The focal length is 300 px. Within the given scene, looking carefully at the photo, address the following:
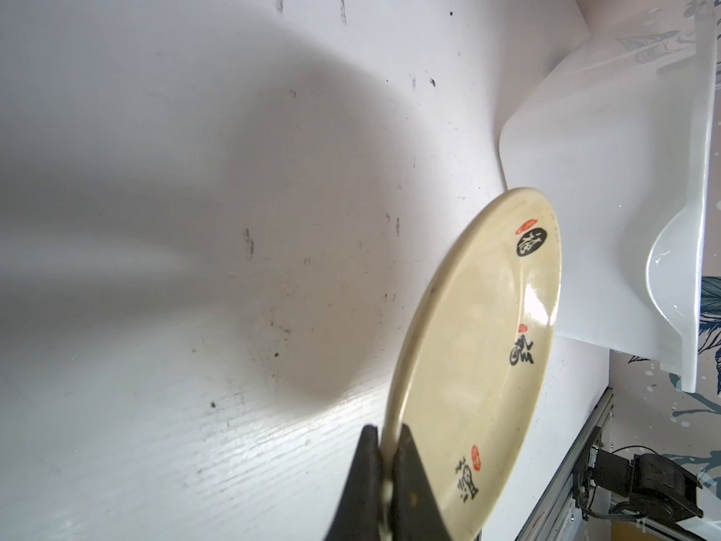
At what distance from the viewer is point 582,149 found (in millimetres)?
224

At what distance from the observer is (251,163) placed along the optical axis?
137mm

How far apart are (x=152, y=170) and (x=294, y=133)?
2.42 inches

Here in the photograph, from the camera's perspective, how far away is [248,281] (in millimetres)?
139

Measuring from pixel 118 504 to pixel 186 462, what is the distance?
0.069ft

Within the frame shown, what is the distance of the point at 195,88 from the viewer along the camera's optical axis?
12.2 cm

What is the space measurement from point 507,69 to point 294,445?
14.01 inches

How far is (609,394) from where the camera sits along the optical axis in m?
0.770

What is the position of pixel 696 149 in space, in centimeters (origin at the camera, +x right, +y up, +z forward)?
(20.9, 7.0, 17.1)

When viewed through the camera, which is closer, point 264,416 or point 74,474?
point 74,474

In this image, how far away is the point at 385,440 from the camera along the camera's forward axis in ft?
0.263

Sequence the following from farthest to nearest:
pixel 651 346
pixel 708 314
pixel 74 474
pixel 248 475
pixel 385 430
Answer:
pixel 708 314 > pixel 651 346 > pixel 248 475 > pixel 74 474 > pixel 385 430

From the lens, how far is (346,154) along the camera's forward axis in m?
0.170

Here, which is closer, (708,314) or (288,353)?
(288,353)

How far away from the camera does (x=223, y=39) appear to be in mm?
127

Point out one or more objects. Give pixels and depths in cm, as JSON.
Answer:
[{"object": "cream-yellow plate", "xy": [482, 356], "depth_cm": 15.1}]

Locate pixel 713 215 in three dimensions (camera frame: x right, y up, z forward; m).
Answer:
(0.820, 0.118, 0.639)

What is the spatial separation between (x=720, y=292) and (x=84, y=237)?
3.447 ft
